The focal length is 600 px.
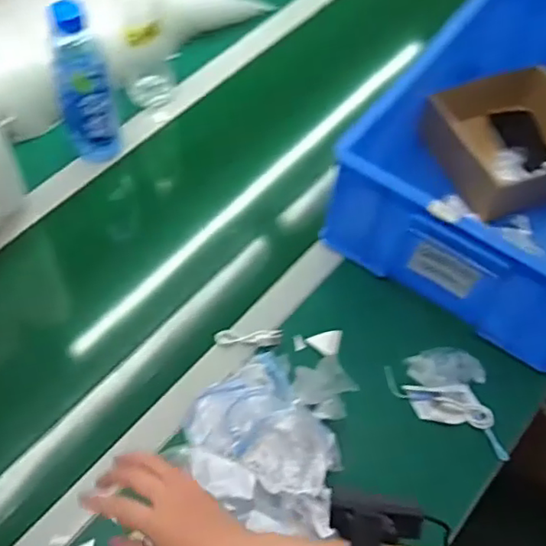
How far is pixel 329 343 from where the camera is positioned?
718mm

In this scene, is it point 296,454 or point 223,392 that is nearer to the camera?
point 296,454

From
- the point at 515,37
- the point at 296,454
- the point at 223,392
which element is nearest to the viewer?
the point at 296,454

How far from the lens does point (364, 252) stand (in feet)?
2.574

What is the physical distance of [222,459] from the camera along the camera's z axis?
60.2 centimetres

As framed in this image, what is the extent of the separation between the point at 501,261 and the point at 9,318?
726 mm

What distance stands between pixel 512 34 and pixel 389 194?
1.378 feet

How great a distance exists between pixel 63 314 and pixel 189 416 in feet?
1.648

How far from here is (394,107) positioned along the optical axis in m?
0.752

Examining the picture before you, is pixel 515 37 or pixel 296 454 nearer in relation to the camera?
pixel 296 454

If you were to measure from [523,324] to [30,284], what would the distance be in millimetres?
704

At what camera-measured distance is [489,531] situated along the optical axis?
0.998 metres

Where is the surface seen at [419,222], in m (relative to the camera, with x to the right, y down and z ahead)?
(0.161, -0.052, 0.682)

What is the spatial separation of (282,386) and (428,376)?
0.172 meters

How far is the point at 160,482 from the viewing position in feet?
1.461

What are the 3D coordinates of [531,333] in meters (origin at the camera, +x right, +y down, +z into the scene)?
(0.293, 0.072, 0.694)

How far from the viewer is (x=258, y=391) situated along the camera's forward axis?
0.666m

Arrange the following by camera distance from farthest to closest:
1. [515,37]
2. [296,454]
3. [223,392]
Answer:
1. [515,37]
2. [223,392]
3. [296,454]

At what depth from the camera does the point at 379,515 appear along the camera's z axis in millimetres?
426

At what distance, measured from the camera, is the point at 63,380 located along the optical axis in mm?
1144

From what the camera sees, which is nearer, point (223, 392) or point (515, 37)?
point (223, 392)

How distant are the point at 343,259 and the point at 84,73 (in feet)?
1.347

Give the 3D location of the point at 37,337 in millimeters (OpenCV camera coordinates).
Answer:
(-416, 118, 1043)
